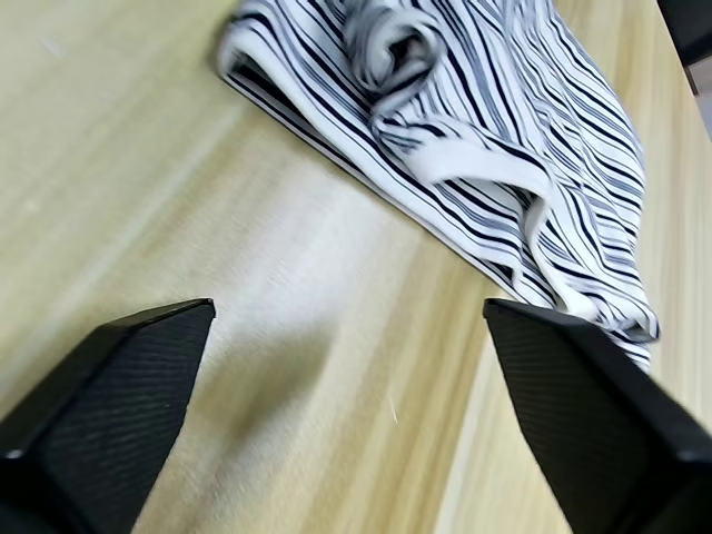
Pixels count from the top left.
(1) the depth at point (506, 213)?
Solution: The distance from the camera to point (506, 213) is 18.6 cm.
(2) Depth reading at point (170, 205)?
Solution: The z-distance from the camera to point (170, 205) is 10.6 cm.
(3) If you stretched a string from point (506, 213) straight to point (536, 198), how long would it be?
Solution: The estimated distance from point (536, 198) to point (506, 213) is 2.0 cm.
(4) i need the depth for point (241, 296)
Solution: From the lens, point (241, 296) is about 11.3 cm away.
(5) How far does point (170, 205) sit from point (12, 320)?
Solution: A string stretched from point (12, 320) to point (170, 205) would measure 4.9 cm.
